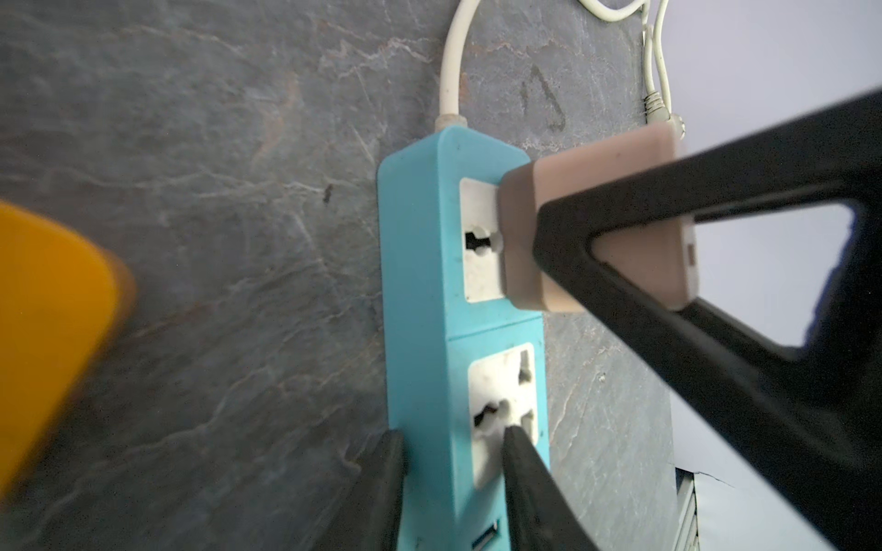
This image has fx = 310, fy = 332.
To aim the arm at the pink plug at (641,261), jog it 44 millimetres right and 59 millimetres up.
